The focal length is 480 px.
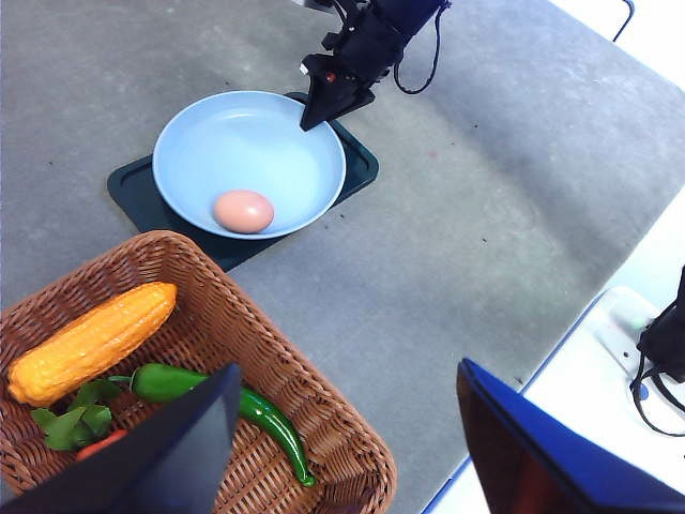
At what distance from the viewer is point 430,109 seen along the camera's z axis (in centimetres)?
67.0

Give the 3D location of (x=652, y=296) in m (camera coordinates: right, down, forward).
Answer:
(0.341, 0.046, 0.564)

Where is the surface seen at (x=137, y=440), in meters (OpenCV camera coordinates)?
(-0.038, 0.032, 0.085)

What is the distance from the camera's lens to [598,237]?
0.60 meters

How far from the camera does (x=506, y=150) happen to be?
654 mm

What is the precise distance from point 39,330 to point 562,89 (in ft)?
2.44

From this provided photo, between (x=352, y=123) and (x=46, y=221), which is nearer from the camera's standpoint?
(x=46, y=221)

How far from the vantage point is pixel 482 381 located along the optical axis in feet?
0.37

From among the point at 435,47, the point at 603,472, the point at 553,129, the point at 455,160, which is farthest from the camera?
the point at 435,47

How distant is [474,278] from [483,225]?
0.08m

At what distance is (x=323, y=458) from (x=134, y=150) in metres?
0.39

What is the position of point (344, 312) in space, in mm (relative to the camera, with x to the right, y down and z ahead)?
(-12, 56, 485)

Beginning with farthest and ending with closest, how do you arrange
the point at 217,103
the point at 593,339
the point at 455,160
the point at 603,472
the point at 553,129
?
the point at 553,129
the point at 455,160
the point at 217,103
the point at 593,339
the point at 603,472

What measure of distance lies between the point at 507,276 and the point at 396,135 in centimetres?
23.2

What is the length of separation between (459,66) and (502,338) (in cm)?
43.6

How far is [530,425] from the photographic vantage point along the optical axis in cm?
9.0

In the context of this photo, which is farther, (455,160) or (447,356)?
(455,160)

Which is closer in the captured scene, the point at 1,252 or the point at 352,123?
the point at 1,252

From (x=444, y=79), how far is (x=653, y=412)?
0.50 m

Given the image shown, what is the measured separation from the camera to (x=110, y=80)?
0.60 m

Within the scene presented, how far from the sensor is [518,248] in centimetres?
56.8

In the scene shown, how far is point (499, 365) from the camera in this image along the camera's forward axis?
0.48m

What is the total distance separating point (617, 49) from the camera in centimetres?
83.9
